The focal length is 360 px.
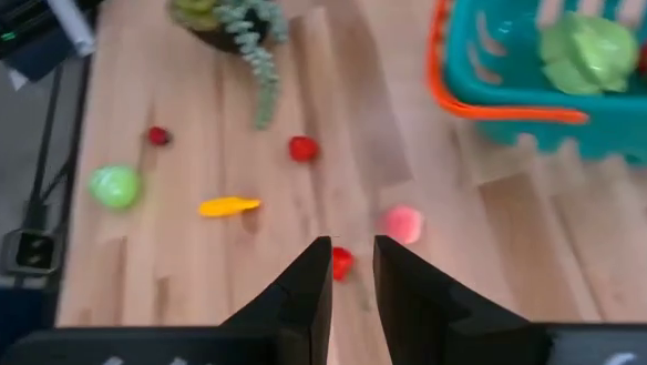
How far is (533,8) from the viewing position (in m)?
0.28

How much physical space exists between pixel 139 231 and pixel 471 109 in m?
0.35

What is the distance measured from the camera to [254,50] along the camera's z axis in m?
0.37

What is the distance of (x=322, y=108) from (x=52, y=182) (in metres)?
0.36

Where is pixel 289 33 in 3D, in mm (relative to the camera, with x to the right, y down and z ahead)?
(-37, -164, 400)

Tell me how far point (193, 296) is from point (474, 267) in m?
0.24

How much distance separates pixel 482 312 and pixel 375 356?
8.72 inches

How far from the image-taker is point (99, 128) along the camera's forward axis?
47.3cm

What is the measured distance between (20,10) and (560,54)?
0.83 metres

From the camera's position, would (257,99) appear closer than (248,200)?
No

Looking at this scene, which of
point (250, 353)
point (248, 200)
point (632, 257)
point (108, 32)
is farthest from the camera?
point (108, 32)

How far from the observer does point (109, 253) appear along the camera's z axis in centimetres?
38.9

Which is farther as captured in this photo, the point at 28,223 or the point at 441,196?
the point at 28,223

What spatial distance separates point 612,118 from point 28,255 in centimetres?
51.0

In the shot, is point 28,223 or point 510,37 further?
point 28,223

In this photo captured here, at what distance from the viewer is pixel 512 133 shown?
0.24 meters

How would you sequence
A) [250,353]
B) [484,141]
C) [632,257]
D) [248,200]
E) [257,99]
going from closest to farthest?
1. [250,353]
2. [632,257]
3. [484,141]
4. [248,200]
5. [257,99]

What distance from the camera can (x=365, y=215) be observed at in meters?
0.30

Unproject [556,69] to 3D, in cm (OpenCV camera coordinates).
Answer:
(16.0, -7.8, 24.6)

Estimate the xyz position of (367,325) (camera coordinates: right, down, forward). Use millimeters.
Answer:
(33, 107, 267)

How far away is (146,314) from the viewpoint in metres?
0.34

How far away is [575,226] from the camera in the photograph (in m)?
0.24

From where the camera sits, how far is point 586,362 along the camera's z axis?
0.04 metres
